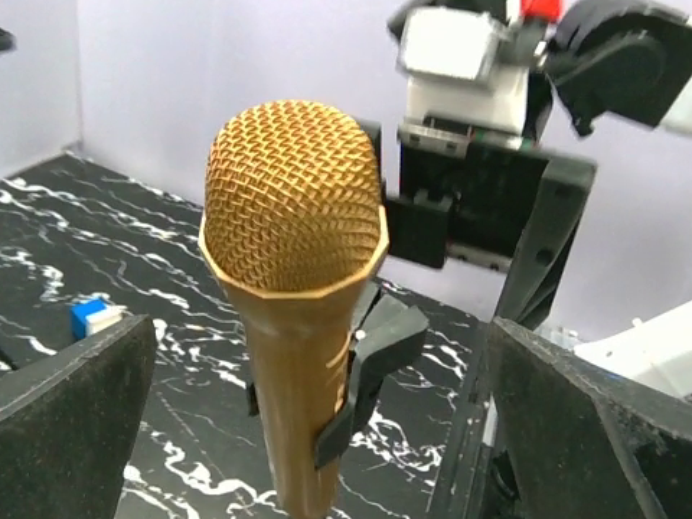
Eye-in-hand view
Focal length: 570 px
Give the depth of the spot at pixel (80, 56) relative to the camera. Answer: roughly 85.9cm
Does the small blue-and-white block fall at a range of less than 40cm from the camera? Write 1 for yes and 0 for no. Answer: 0
